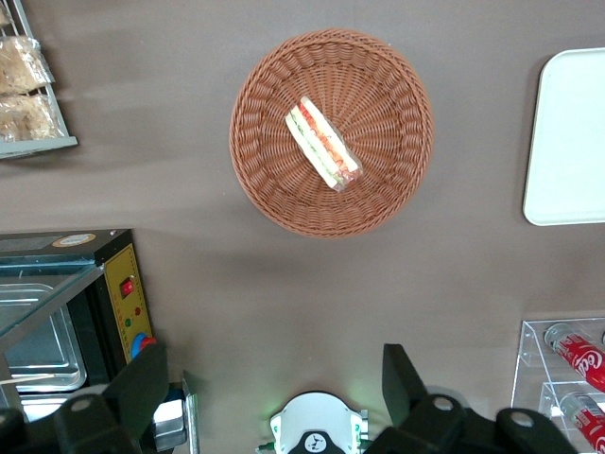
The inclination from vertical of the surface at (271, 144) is 88°.
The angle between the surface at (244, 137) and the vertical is 32°.
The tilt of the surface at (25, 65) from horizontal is 23°.
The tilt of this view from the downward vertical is 18°.
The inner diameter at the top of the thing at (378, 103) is 27.4 cm.
